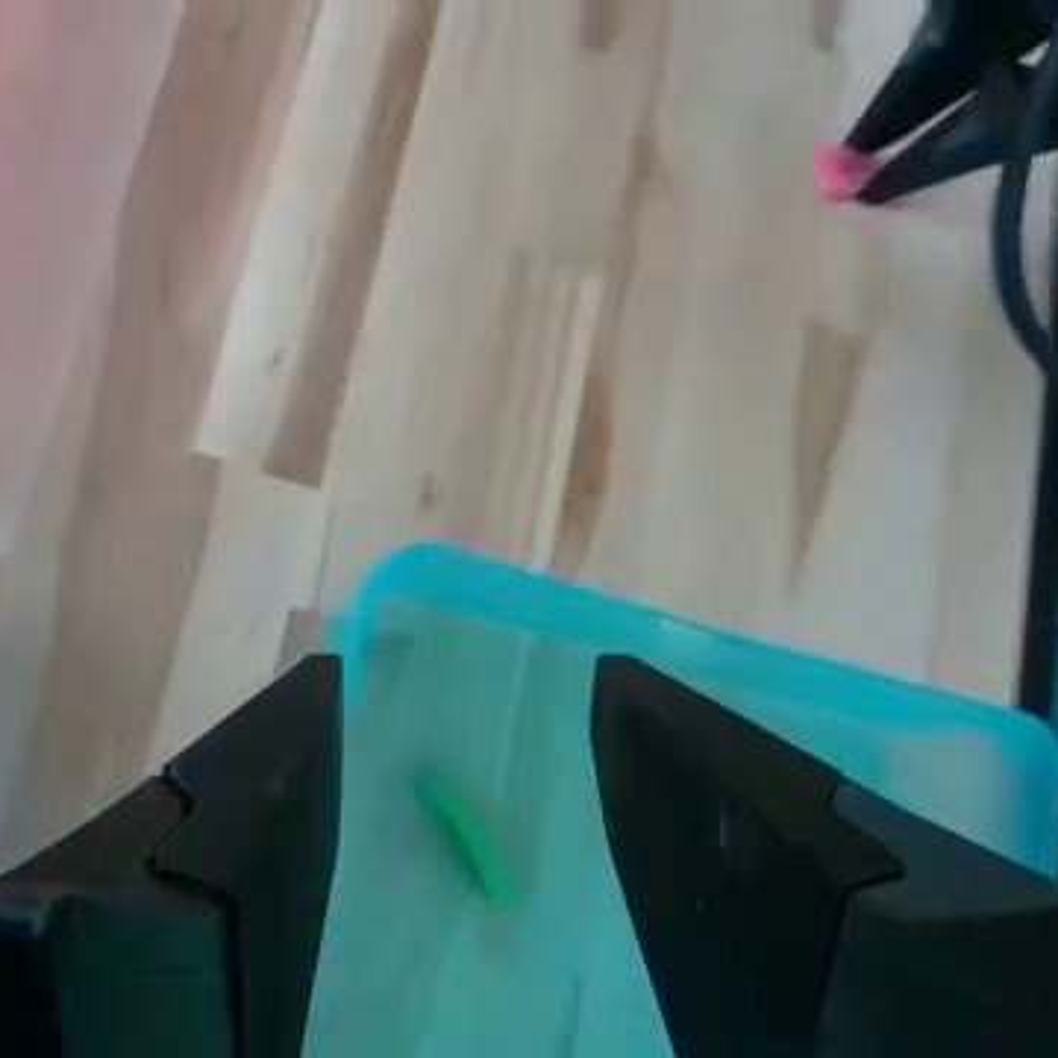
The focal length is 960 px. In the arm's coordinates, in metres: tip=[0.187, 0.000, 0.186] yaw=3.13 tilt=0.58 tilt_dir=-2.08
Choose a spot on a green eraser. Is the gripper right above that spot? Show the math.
Green eraser: at (445, 803)
Where the gripper would land: (239, 690)
Gap right in the image ≈ 0.070 m
Gap up in the image ≈ -0.038 m
Image right, in the arm's axes = (cos(yaw), sin(yaw)) = (cos(3.13), sin(3.13)) = (-1.000, 0.012)
Image up, in the arm's axes = (-sin(yaw), cos(yaw)) = (-0.012, -1.000)
Move = gap right × image right + gap up × image up = 0.070 × (-1.000, 0.012) + (-0.038) × (-0.012, -1.000) = (-0.070, 0.039) m
Goal = tip + move = (0.187, 0.000) + (-0.070, 0.039) = (0.117, 0.039) m
Distance to move = √((-0.070)² + 0.039²) = 0.080 m
Lined up (within 0.02 m)? 0.080 ≥ 0.02, so no
